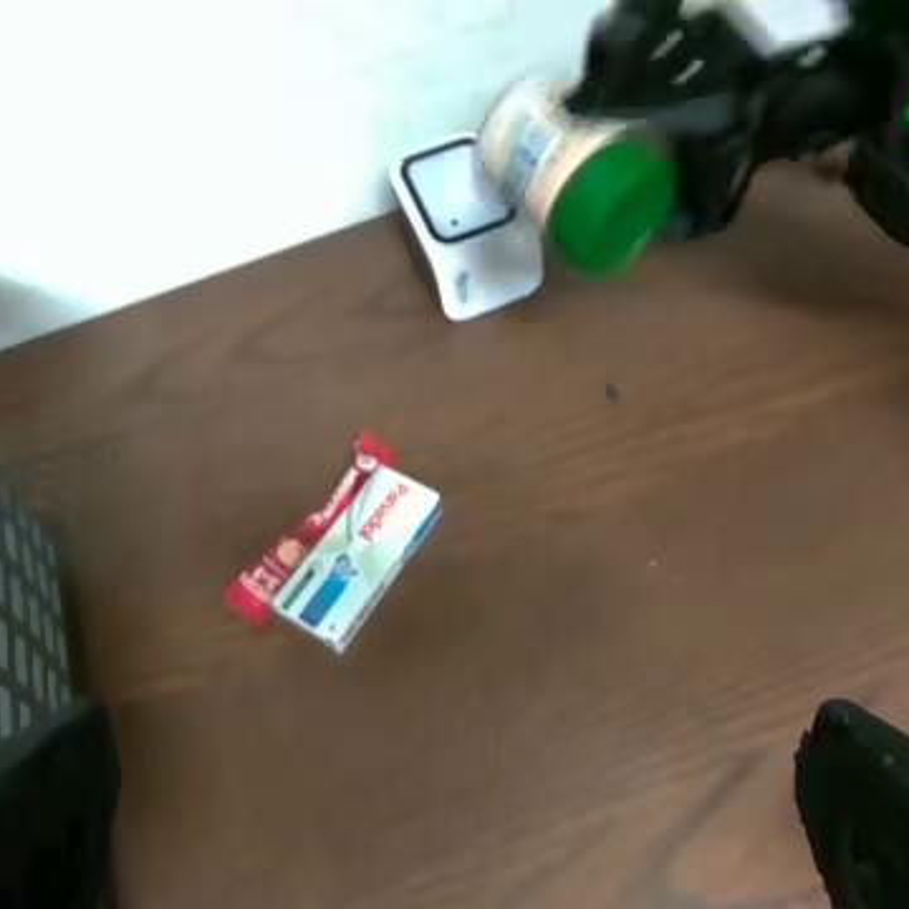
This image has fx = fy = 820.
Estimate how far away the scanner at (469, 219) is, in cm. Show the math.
Physical size ≈ 13.5 cm
Edge pixels: (438, 145), (504, 304)
Apparent size = √((504 − 438)² + (304 − 145)²) = 172 px
Depth = focal length × physical size ÷ apparent size = 820 × 13.5 ÷ 172 = 64.4 cm
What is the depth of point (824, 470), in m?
0.56
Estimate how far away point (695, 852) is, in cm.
44.4
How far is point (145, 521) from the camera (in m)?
0.59
